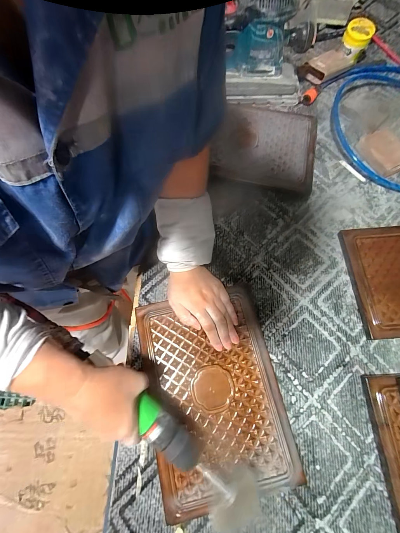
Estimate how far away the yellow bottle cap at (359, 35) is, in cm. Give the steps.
Edges: (343, 33), (375, 33)
Actual size: about 7.8 cm
Size in the image = 375 - 343 = 32 px
Focal length: about 240 px
Depth = focal length * actual size / size in the image = 240 * 7.8 / 32 = 58.5 cm
